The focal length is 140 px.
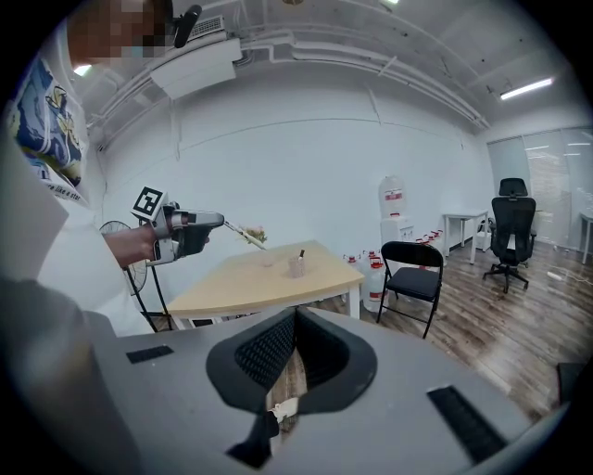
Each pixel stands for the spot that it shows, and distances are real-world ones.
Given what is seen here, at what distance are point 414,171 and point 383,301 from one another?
5.913ft

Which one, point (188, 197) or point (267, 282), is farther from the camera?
point (188, 197)

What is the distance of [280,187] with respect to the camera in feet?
4.671

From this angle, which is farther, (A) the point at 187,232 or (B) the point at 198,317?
(B) the point at 198,317

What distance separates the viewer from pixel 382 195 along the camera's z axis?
146.0cm

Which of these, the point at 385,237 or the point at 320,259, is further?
the point at 385,237

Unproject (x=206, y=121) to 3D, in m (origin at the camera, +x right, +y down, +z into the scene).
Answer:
(-1.109, -1.402, 1.236)

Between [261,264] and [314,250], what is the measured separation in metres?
0.433

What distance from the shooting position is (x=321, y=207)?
1486 millimetres

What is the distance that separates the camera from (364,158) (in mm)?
1447

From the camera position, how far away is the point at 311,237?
1.520m

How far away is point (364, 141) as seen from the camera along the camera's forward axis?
141.8 cm

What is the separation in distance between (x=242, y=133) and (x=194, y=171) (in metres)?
0.704

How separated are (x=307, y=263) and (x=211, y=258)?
121.1cm

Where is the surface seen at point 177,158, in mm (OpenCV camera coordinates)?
(-1456, -958, 1256)

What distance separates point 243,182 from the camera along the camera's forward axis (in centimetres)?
138.4

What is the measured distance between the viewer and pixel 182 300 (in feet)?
1.944
